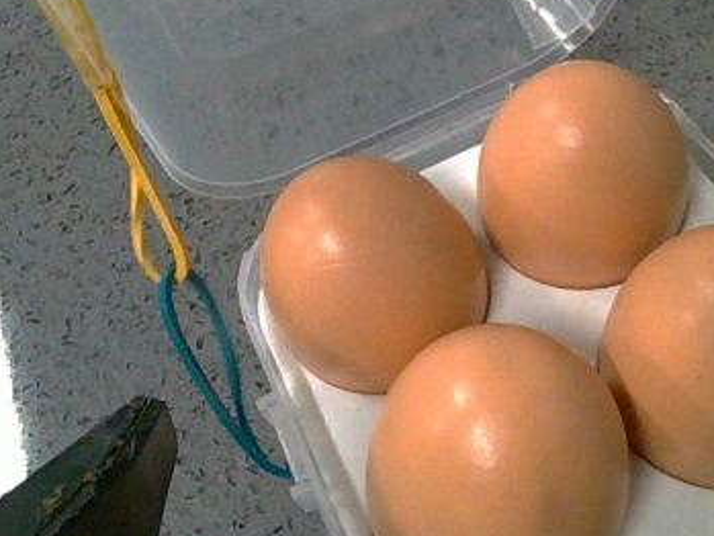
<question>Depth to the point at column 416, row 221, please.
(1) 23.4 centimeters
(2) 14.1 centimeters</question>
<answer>(2)</answer>
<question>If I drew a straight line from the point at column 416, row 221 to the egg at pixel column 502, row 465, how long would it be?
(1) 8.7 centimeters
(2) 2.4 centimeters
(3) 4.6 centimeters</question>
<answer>(3)</answer>
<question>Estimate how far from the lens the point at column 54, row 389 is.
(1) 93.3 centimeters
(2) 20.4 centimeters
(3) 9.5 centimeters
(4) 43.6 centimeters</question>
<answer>(2)</answer>
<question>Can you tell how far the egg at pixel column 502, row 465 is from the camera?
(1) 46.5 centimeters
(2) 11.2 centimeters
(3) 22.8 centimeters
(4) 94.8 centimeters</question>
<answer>(2)</answer>
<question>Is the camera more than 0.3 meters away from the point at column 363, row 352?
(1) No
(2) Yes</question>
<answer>(1)</answer>
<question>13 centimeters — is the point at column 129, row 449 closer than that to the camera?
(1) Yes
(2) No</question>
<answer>(1)</answer>
